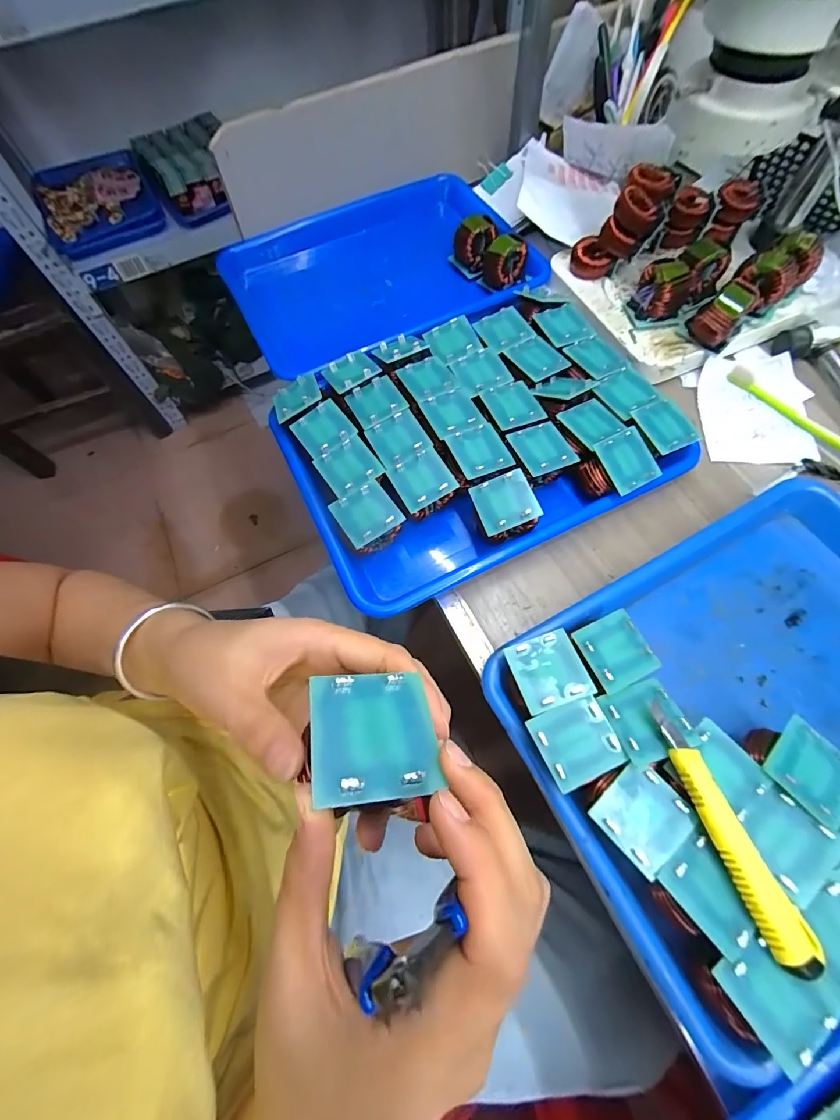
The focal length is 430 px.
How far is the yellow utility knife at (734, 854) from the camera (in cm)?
23.8
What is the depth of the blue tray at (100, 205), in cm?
103.1
